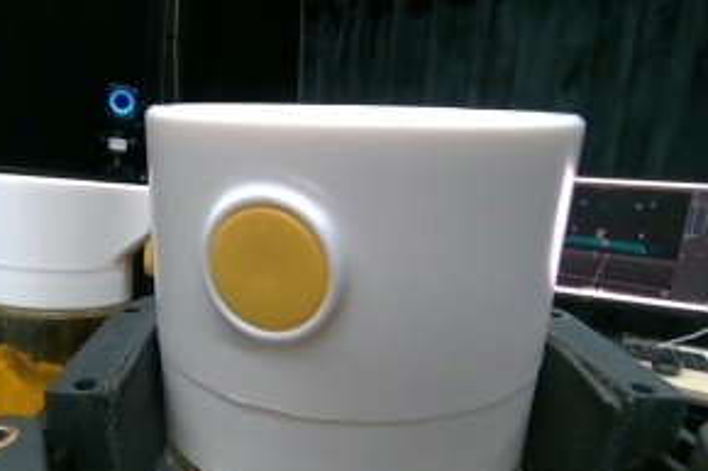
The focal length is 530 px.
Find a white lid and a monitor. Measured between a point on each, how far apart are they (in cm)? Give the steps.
White lid: at (62, 228), depth: about 17.3 cm
Monitor: at (645, 230), depth: about 145.4 cm
Gap in the image plane: about 106.7 cm
Depth gap = 145.4 - 17.3 = 128.1 cm
Total distance = sqrt(gap in the image plane^2 + depth gap^2) = sqrt(106.7^2 + 128.1^2) = 166.7 cm
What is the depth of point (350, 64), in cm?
205.5
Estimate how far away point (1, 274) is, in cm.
17.7
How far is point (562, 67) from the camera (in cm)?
164.7
